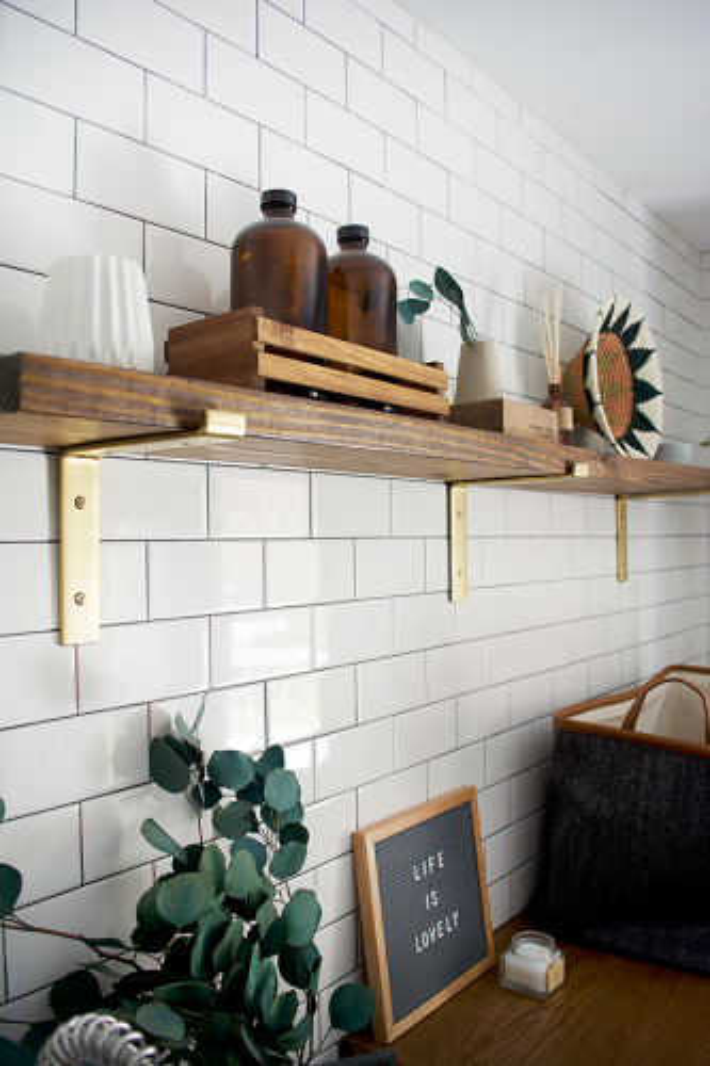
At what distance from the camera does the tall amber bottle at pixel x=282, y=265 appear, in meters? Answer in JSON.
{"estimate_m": 1.013}
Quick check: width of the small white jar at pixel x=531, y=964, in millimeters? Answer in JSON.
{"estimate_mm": 77}
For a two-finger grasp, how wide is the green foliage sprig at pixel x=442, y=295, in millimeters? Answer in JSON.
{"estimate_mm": 98}
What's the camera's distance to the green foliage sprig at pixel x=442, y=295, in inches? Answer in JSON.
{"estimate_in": 54.1}
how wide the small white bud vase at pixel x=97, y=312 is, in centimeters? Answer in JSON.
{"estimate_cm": 9.8}
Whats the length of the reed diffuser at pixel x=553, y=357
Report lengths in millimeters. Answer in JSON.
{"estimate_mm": 245}
